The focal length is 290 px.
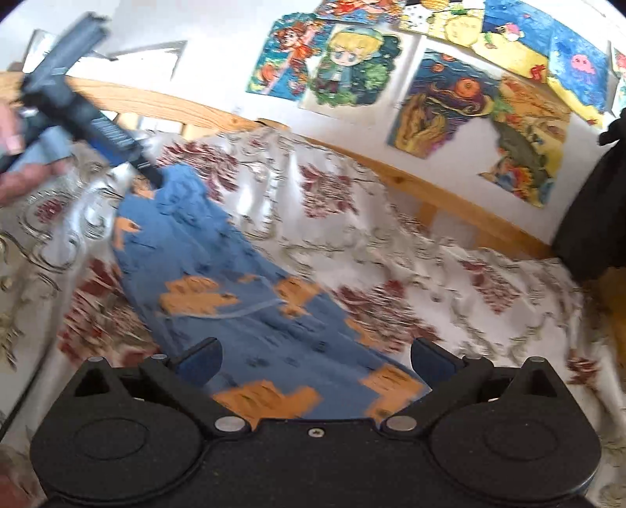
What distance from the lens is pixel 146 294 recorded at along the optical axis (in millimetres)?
232

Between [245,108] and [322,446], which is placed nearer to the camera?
[322,446]

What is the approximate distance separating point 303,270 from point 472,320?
11.51 inches

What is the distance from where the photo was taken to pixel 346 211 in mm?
532

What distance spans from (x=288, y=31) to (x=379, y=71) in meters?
0.398

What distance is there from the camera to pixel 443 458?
0.042 m

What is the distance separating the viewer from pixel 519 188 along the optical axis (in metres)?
0.687

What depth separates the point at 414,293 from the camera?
44.9 cm

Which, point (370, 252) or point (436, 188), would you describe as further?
point (436, 188)

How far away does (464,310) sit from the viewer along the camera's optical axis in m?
0.444

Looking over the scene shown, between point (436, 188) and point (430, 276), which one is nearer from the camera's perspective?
point (430, 276)

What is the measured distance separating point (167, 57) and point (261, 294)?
1470mm

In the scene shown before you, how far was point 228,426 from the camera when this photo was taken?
2.11 inches

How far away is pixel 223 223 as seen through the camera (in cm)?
36.2

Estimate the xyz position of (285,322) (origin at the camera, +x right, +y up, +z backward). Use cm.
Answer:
(-3.0, -5.0, -27.1)

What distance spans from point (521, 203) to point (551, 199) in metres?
0.114

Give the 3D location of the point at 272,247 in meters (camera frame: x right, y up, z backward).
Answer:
(-0.068, 0.033, -0.436)
